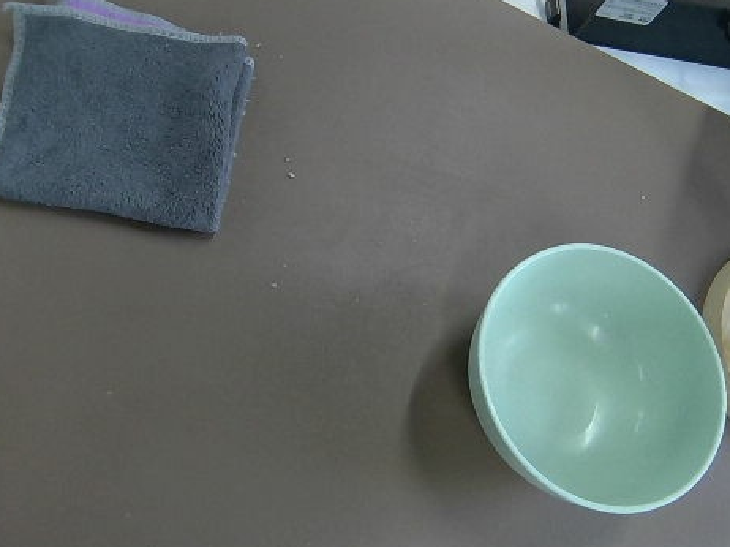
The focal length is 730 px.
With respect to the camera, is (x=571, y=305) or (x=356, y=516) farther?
(x=571, y=305)

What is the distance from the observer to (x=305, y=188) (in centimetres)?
41.9

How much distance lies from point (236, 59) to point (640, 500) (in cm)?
31.7

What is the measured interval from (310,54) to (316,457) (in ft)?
0.796

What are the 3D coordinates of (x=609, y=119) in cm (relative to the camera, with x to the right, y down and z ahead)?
(16.1, -10.2, 49.3)

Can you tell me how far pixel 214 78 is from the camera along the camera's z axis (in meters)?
0.409

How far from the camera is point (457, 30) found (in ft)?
1.596

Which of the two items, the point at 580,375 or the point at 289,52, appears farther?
the point at 289,52

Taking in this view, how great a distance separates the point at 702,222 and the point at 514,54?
0.164m

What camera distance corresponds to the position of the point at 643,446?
38.5 cm

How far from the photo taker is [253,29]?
44.7cm

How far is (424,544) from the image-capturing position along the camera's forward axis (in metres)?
0.368

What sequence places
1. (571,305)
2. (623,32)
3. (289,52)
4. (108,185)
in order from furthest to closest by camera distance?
(623,32) > (289,52) > (571,305) > (108,185)

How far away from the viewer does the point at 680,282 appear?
1.520 ft

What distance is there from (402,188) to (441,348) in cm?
9.8

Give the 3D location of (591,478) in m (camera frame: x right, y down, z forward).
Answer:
(0.115, 0.104, 0.373)

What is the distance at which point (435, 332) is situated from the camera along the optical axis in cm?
40.9
